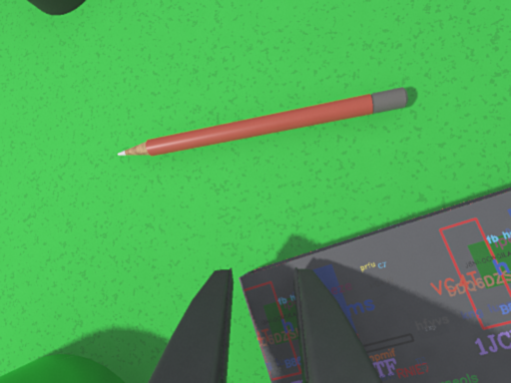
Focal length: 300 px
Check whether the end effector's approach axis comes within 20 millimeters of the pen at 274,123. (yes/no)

No.

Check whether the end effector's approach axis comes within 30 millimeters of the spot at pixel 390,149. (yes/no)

No.

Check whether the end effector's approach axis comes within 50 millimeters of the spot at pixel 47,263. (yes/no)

No.

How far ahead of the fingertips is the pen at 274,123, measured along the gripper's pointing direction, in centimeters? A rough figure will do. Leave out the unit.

6

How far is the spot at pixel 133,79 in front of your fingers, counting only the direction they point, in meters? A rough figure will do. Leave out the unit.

0.10

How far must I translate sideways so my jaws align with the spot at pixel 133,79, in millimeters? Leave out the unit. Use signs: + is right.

-68

